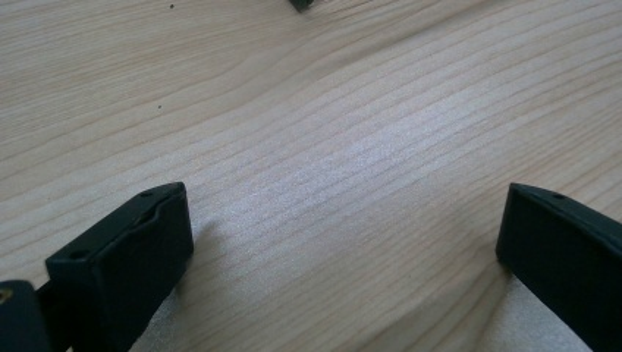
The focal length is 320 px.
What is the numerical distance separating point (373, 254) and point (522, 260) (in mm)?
38

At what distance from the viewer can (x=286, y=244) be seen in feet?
0.321

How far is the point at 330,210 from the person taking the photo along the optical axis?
0.337ft

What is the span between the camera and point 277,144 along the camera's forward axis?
0.114m

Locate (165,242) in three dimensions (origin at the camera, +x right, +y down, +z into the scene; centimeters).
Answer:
(-3.4, 1.6, 7.4)

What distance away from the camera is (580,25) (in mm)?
141

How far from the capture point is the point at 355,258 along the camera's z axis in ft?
0.315

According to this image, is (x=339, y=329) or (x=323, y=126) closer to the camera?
(x=339, y=329)

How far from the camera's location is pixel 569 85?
0.125 meters

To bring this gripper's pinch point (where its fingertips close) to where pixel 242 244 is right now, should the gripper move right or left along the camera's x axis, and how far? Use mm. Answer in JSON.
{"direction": "left", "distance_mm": 31}

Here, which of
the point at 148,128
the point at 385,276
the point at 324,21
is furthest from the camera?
the point at 324,21

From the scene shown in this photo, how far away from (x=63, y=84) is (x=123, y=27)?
0.036 metres

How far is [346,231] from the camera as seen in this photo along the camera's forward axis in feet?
0.327

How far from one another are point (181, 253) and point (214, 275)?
0.016 meters

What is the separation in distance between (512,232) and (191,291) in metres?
0.089

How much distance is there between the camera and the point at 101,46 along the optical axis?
136 mm

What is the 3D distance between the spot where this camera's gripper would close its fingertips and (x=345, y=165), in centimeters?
1.2

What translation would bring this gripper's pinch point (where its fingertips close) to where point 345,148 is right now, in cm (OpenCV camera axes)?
(0.3, -1.7, -0.1)

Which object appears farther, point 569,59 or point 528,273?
point 569,59

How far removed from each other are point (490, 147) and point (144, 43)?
0.478 ft

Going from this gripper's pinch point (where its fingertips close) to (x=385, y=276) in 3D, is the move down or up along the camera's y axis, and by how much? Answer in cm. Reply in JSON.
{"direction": "down", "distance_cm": 2.2}

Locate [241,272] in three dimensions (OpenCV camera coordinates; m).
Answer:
(-0.021, 0.028, 0.094)

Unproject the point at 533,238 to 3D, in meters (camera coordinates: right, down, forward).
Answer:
(0.053, 0.015, 0.075)

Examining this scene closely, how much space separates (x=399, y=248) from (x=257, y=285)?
1.73 inches

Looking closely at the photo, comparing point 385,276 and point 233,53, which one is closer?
point 385,276

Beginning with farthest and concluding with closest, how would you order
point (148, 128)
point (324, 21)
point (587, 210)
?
1. point (324, 21)
2. point (148, 128)
3. point (587, 210)

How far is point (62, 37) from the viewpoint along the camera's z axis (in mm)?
138
